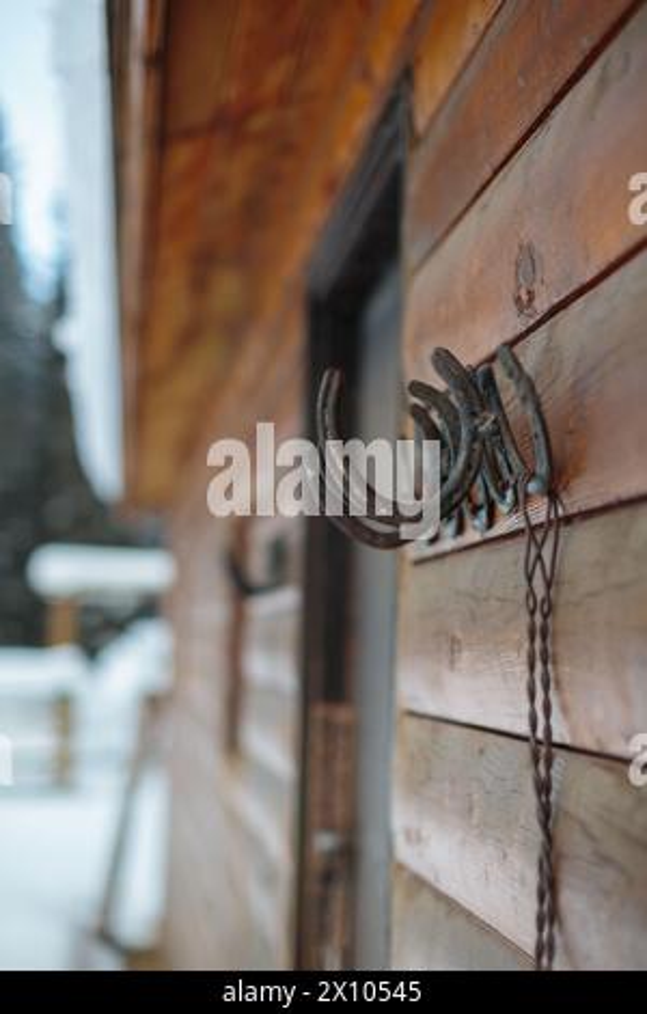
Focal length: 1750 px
Between the braided rope at (x=542, y=704) and the wooden door frame at (x=328, y=553), how far is it in feet? No need to be exact. -> 3
What's the z-distance of the braided rope from the camera in feet? No need to be exact. -> 4
